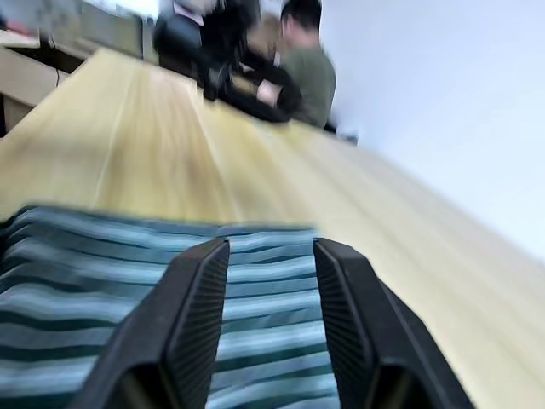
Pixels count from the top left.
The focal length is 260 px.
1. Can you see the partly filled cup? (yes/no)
No.
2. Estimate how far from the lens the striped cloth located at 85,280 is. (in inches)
About 6.5 inches from the camera.
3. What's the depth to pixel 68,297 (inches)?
Somewhere near 6.1 inches.
